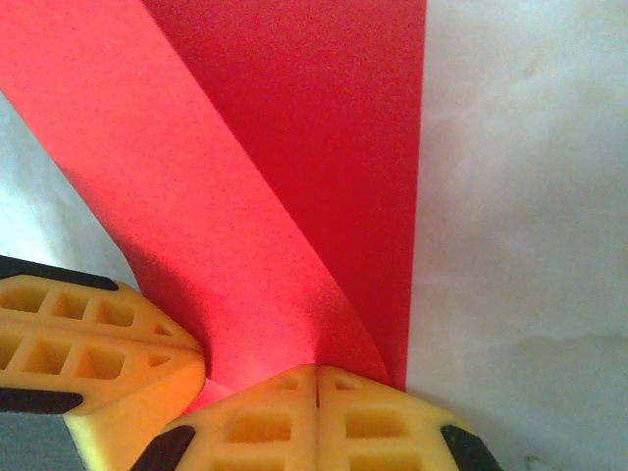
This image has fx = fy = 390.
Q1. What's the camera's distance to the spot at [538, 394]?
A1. Roughly 64 mm.

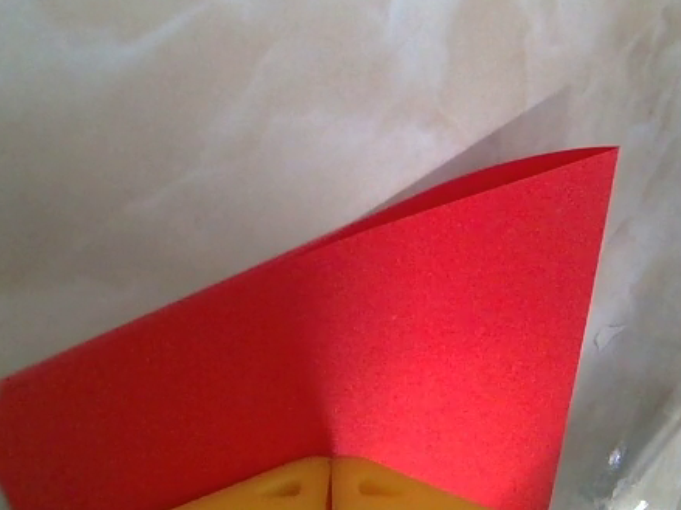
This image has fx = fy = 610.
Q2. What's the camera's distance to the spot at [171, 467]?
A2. Roughly 72 mm.

